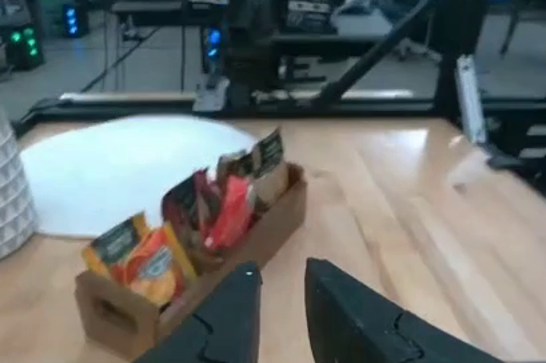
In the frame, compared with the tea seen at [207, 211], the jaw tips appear lower.
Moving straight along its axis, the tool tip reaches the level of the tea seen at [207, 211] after 23.1 centimeters.
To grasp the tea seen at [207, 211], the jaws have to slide left.
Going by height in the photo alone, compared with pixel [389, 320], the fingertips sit higher.
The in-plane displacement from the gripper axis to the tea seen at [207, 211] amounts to 3.6 centimeters left and 7.8 centimeters down.
